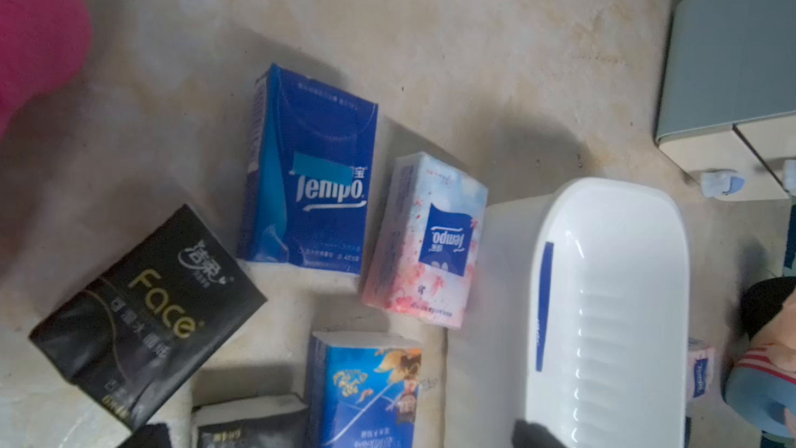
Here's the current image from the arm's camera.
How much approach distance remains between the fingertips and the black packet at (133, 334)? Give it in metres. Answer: 0.034 meters.
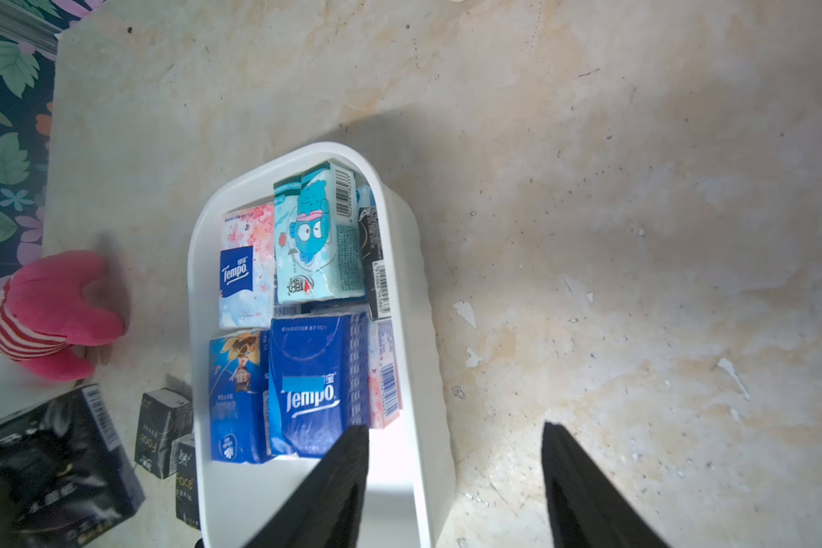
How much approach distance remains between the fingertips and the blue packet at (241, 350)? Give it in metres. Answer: 0.085 meters.
